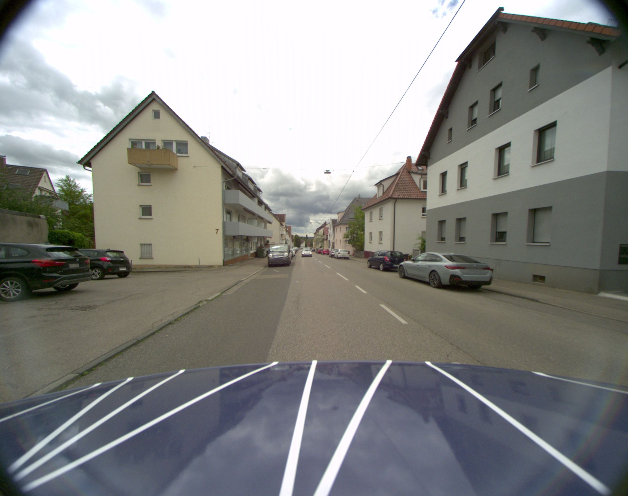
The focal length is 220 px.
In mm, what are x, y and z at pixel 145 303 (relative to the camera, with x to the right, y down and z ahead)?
(-5104, 1580, 6614)

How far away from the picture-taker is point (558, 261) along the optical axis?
8.27 meters

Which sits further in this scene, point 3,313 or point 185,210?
point 185,210

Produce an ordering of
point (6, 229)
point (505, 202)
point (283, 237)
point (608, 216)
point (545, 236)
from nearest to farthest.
point (608, 216), point (545, 236), point (505, 202), point (6, 229), point (283, 237)

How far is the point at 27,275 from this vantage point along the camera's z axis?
5.98 m

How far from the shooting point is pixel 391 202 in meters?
23.8

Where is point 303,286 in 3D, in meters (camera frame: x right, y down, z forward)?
(-0.48, 1.56, 9.44)

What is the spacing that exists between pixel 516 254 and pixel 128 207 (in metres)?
25.8

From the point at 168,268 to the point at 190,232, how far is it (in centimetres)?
346

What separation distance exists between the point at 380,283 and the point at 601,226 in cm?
738

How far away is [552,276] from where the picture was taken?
848cm

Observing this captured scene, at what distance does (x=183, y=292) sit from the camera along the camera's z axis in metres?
8.18

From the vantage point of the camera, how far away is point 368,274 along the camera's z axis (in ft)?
45.4

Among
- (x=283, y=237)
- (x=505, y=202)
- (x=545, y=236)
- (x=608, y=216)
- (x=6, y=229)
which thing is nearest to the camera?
(x=608, y=216)

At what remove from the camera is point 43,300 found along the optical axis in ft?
22.1

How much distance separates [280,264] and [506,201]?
48.6 feet

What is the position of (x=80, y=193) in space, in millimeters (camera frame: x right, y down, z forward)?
(-44094, -10751, 41345)

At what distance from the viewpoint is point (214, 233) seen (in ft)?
61.0

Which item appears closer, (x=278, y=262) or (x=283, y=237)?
(x=278, y=262)

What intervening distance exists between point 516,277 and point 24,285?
683 inches

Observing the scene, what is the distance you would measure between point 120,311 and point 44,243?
61.0ft

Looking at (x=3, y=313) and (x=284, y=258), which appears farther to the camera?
(x=284, y=258)

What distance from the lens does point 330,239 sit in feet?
231
